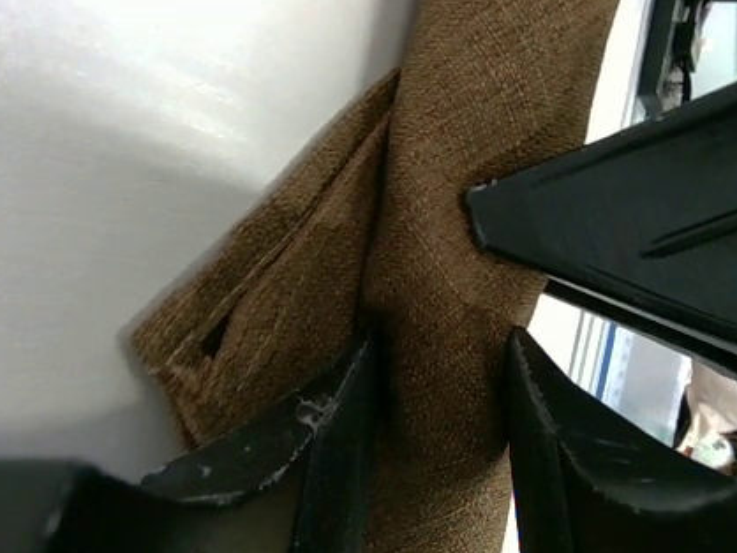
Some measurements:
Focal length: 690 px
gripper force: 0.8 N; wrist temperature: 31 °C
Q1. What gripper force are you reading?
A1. 0.8 N

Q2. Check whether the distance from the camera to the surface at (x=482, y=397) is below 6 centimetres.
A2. No

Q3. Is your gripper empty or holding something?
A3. Holding something

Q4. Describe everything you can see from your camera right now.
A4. A piece of brown woven fabric is bunched up between my black gripper fingers, with a stitched, folded edge sticking out to the left. Behind it is a smooth, pale, slightly shiny surface. Along the right side there is a blurry, cluttered background.

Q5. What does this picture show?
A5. It shows a close-up of brown cloth pinched between black gripper fingers above a pale surface.

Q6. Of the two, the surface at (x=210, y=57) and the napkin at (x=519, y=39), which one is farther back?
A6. Ranking the surface at (x=210, y=57) and the napkin at (x=519, y=39) by depth, the farther comes out as the napkin at (x=519, y=39).

